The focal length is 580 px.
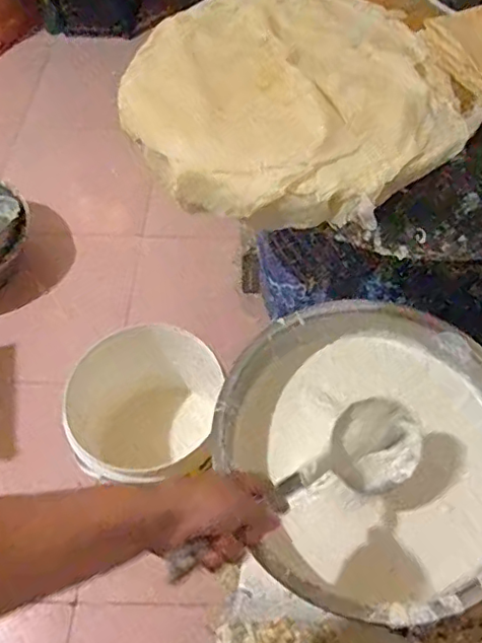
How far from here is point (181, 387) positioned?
1339mm

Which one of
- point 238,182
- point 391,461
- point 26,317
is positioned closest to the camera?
point 391,461

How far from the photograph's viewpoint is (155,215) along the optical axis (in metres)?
1.828

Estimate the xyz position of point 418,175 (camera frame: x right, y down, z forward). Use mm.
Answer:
(243, -199, 783)

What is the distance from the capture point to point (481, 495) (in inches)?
28.37

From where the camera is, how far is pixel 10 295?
1.729 m

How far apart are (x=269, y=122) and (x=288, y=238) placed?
0.263 m

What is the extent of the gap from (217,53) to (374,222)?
384 mm

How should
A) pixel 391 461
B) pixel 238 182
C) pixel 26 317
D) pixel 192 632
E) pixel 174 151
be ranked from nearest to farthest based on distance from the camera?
pixel 391 461, pixel 238 182, pixel 174 151, pixel 192 632, pixel 26 317

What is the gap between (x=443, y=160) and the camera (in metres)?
0.801

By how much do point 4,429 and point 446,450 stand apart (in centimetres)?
118.0

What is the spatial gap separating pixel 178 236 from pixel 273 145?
104.0cm

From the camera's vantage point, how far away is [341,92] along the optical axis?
2.803ft

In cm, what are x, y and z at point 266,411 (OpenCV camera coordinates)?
(3.5, 12.2, 80.4)

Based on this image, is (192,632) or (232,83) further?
(192,632)

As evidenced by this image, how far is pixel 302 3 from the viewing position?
94.4 cm

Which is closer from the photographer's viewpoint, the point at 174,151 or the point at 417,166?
the point at 417,166

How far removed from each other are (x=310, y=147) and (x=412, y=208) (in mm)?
165

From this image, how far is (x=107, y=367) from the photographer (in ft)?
4.064

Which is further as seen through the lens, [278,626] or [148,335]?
[148,335]

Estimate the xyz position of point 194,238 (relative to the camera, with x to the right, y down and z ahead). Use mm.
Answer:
(-144, -257, 1807)

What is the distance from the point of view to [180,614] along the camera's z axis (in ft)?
4.050

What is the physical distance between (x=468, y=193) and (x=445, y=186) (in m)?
0.031
